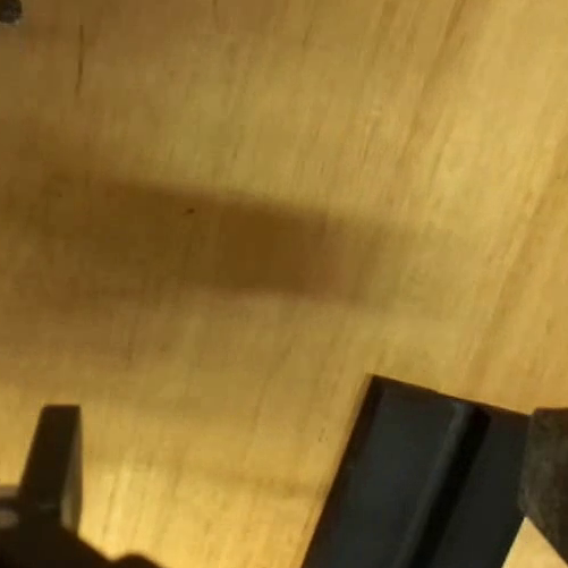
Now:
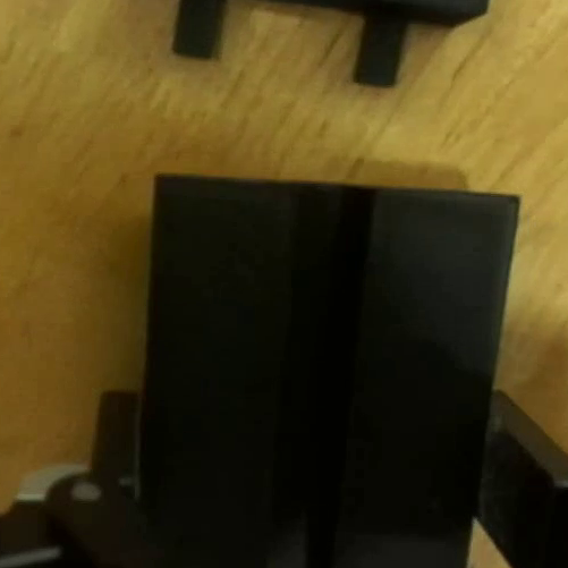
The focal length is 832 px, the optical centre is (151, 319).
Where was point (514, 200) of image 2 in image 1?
out of view
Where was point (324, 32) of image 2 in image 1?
out of view
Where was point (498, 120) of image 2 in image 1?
out of view
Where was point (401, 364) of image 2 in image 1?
out of view
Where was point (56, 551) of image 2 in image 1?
on the gripper
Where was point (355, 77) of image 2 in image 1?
out of view
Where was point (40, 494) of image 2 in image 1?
on the gripper
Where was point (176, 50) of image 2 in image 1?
out of view
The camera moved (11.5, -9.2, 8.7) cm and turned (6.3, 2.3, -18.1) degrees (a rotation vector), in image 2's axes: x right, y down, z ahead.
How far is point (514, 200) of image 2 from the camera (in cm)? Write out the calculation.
In image 1: out of view, so can't triangulate
Depth by eye ~ 14.9 cm
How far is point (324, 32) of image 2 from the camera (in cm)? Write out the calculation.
In image 1: out of view, so can't triangulate
Depth by eye ~ 16.0 cm
